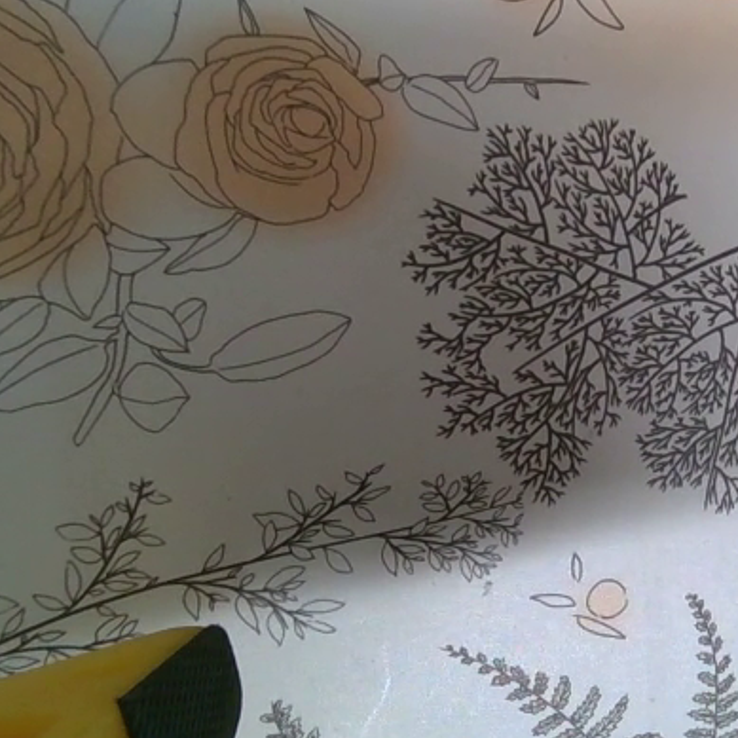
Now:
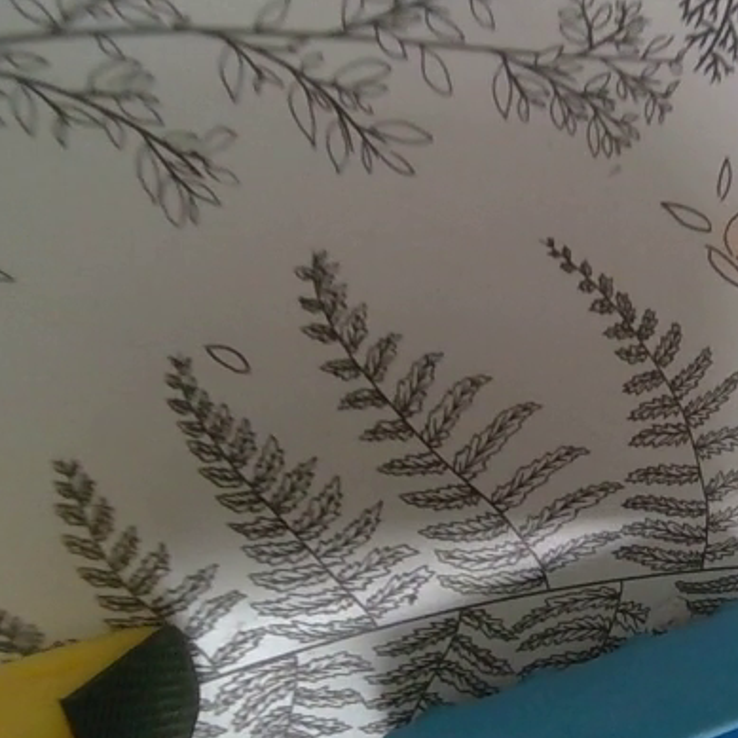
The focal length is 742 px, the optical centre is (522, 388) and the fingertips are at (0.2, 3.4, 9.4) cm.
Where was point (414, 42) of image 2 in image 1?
[318, 547]
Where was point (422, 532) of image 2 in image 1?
out of view
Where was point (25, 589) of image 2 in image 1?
out of view
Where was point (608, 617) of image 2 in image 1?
out of view
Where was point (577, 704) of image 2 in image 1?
out of view
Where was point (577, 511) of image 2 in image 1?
out of view
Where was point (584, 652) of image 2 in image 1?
out of view
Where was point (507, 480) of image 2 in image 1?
out of view
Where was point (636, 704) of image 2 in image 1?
out of view
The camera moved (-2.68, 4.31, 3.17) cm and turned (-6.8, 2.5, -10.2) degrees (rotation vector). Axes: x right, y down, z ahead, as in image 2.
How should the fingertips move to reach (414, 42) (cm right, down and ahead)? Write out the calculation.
Match in image 1: (318, 547)
Lens distortion: small
With the camera's turn undone = (318, 547) rotated by (6.8, -2.5, 10.2) degrees = (269, 418)
Parallax in y = 418 - 42 = 376 px
Pixels from centre = 418 - 388 = 30 px
Depth = (focal length * move down - pixels from centre * move ahead) / parallax = (742 * 4.31 - 30 * 3.17) / 376 = (3198.02 - 95.1) / 376 = 3102.92 / 376 = 8.3 cm
Right of the camera = (x - centre x) * depth / focal length = (414 - 522) * 8.3 / 742 = -1.2 cm
Down from the camera = (y - centre y) * depth / focal length = (42 - 388) * 8.3 / 742 = -3.9 cm
Offset = (right, down, depth) - fingertips = (-1.2, -3.9, 8.3) - (0.2, 3.4, 9.4) = (-1.4, -7.3, -1.1) cm
Is that point where the fingertips would close? no
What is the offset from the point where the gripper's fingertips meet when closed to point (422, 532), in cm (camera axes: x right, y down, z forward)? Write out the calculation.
Match in image 1: out of view, so can't triangulate
Estimated depth ~ 10.0 cm
Right of the camera = (x - centre x) * depth / focal length = (422 - 522) * 10.0 / 742 = -1.3 cm
Down from the camera = (y - centre y) * depth / focal length = (532 - 388) * 10.0 / 742 = 1.9 cm
Offset = (right, down, depth) - fingertips = (-1.3, 1.9, 10.0) - (0.2, 3.4, 9.4) = (-1.5, -1.5, 0.6) cm
Is that point where the fingertips would close? maybe
